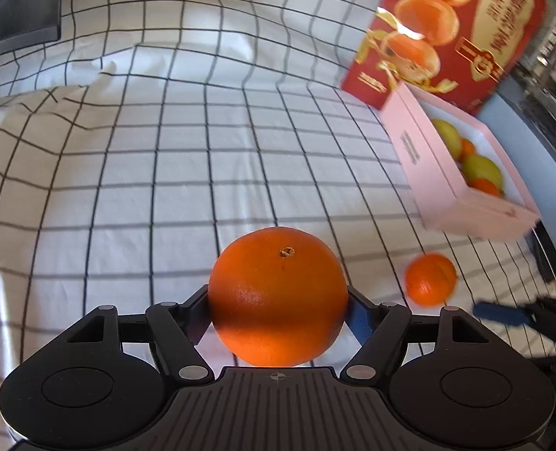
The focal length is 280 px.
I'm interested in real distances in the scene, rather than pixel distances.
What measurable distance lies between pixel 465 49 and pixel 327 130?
0.251 metres

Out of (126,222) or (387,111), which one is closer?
(126,222)

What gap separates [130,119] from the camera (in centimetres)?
24.5

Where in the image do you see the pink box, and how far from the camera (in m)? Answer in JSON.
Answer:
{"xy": [428, 161], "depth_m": 0.270}

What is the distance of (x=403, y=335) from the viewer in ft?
0.252

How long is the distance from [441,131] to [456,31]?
0.153 m

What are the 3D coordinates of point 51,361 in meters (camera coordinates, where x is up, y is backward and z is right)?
(-0.037, -0.051, -0.061)

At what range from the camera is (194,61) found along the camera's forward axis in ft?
0.896

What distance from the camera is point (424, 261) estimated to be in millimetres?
204

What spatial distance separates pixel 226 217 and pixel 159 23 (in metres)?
0.255

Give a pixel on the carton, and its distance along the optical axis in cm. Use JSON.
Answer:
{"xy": [462, 36], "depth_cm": 26.2}

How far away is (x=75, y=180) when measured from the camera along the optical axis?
7.55 inches

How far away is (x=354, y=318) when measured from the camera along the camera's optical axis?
11.5cm

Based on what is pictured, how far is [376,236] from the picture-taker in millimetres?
244

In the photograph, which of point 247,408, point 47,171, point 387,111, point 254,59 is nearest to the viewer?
point 247,408

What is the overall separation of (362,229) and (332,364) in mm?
122

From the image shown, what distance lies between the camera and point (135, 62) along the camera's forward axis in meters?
0.248

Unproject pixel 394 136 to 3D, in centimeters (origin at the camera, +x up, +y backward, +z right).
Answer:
(11.6, -33.6, 15.3)

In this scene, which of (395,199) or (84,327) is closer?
(84,327)
